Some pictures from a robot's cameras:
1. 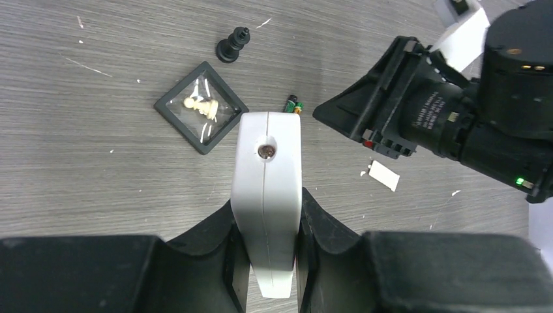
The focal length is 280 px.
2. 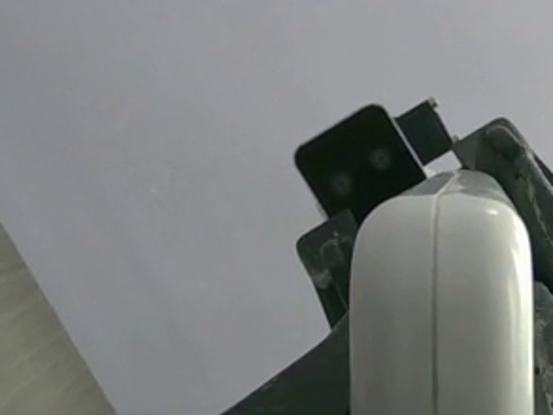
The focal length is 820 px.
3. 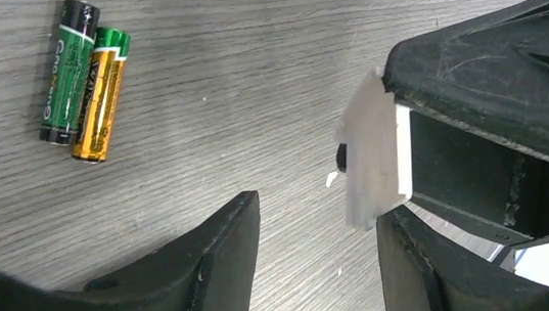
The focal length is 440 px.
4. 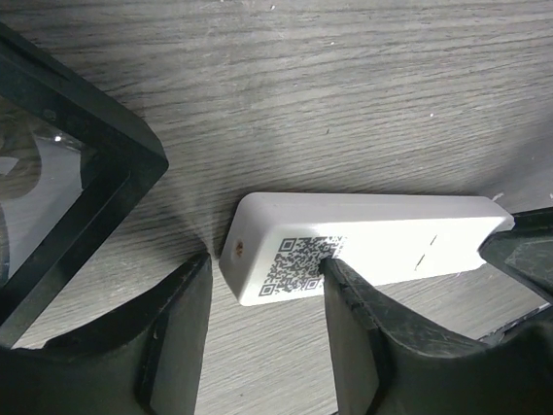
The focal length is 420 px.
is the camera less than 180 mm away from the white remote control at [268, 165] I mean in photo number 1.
Yes.
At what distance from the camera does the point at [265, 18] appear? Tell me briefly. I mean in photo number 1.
It's about 338 mm away.
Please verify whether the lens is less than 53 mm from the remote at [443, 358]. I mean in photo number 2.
No.
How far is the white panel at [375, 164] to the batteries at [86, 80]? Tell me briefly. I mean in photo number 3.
Close to 91 mm.
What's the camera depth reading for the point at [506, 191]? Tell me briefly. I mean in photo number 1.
The depth is 597 mm.
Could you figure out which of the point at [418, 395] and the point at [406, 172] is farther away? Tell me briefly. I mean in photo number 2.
That would be the point at [406, 172].
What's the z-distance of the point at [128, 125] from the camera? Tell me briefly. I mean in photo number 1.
271 mm.
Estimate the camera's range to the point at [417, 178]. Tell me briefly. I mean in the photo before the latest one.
It's roughly 146 mm from the lens.
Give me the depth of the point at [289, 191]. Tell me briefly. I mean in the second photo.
Looks like 850 mm.
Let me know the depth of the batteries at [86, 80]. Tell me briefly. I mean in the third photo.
It's 141 mm away.
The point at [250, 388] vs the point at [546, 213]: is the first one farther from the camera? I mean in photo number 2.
Yes.
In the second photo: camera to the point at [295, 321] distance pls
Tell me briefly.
I'd estimate 860 mm.
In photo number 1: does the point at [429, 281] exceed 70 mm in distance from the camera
No.
